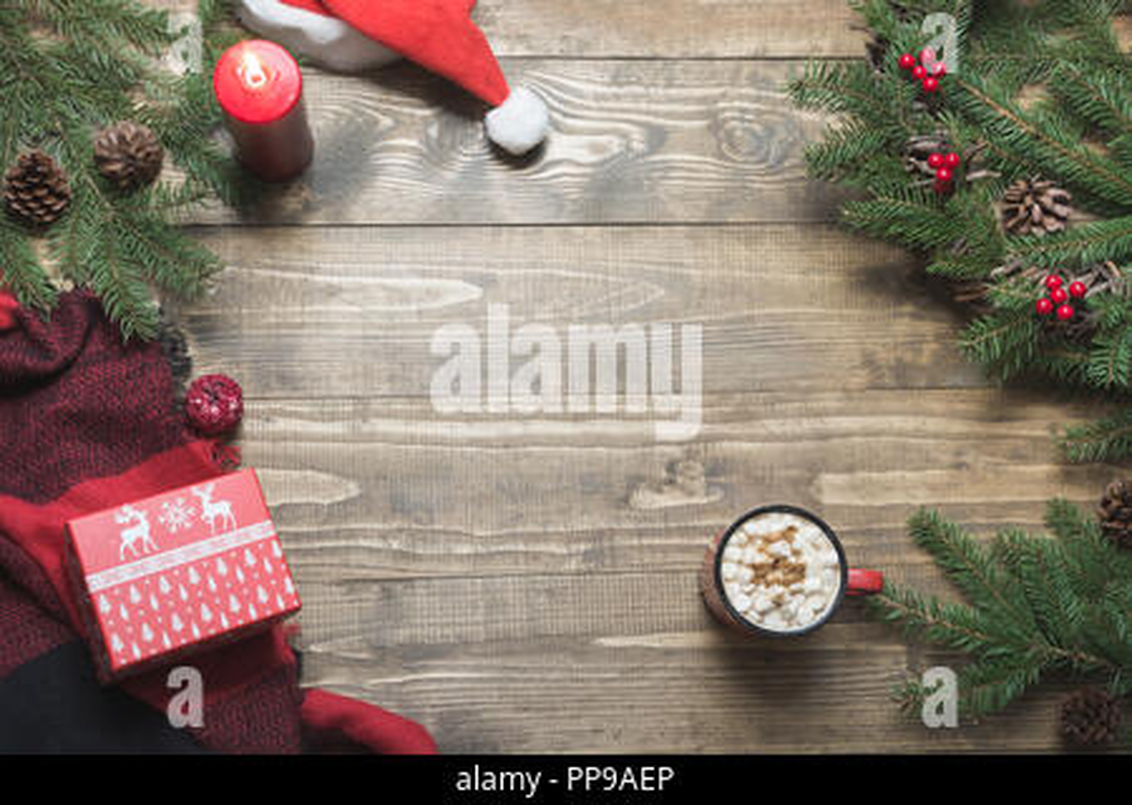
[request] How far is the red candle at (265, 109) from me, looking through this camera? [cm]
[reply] 97.1 centimeters
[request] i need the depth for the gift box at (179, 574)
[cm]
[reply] 94.0 centimeters
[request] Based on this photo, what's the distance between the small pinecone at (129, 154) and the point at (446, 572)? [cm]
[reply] 32.8 centimeters
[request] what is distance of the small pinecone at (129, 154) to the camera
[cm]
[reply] 100.9 centimeters
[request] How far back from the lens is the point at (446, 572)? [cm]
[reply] 103.9 centimeters
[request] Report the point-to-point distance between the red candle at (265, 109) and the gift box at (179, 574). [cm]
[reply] 28.0 centimeters
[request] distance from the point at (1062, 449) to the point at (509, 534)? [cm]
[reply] 36.9 centimeters
